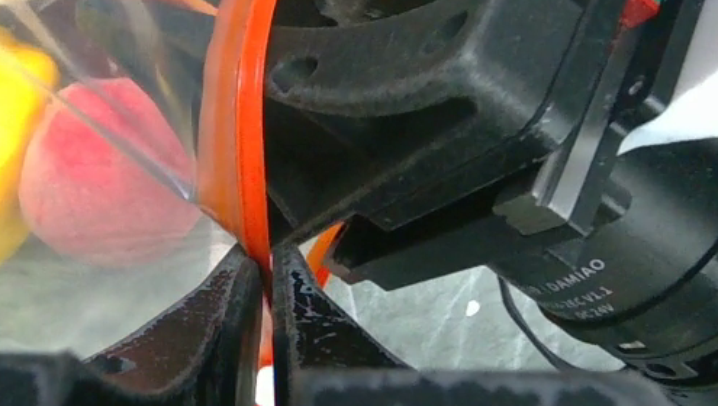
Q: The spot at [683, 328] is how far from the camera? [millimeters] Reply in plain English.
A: Seen from the camera, the spot at [683, 328] lies at a depth of 127mm.
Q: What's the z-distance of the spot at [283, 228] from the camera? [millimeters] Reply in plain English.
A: The spot at [283, 228] appears at a camera distance of 138mm.
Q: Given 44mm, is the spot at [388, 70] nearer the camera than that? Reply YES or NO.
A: NO
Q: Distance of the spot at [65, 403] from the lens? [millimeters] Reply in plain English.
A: Along the camera's viewing axis, the spot at [65, 403] is 33mm out.
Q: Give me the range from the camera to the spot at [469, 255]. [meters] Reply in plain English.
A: The spot at [469, 255] sits 0.117m from the camera.
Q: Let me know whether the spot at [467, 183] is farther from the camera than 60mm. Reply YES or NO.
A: YES
